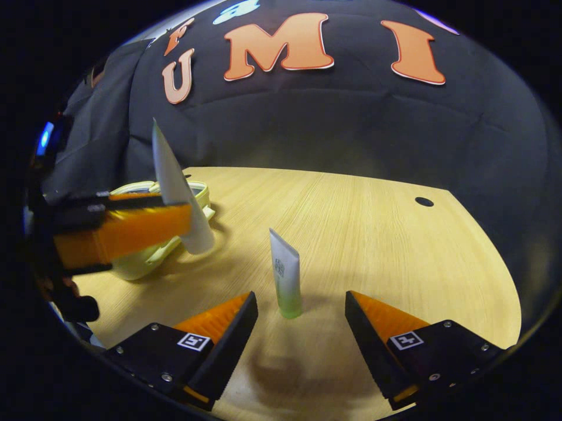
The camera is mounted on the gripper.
Can you tell if the suitcase located at (156, 256) is closer to the camera than the table located at (366, 234)? (Y/N)
Answer:
Y
Say which is nearer to the lens: pixel (447, 199) or pixel (415, 258). Use a full sentence.
Answer:
Of pixel (447, 199) and pixel (415, 258), the shallower in depth is pixel (415, 258).
What's the range from the camera to pixel (255, 90) in centimetres? Use a full sentence.
Answer:
The picture puts pixel (255, 90) at a depth of 47.2 cm.
Give me the depth of pixel (396, 145). Give it in centimetres. Use a full sentence.
Answer:
The picture puts pixel (396, 145) at a depth of 42.3 cm.
How far is pixel (301, 90) from where the picture was taken in centimetres? Use a full sentence.
Answer:
Pixel (301, 90) is at a depth of 42.8 cm.
Based on this photo, what's the distance between pixel (301, 90) and the table located at (366, 234) in centimetres? Use a full sentence.
Answer:
From pixel (301, 90) to the table located at (366, 234) it is 45.9 cm.
Compute the depth of pixel (285, 149) in camera coordinates. Give it in centimetres. Use a full sentence.
Answer:
From the look of it, pixel (285, 149) is 58.0 cm from the camera.
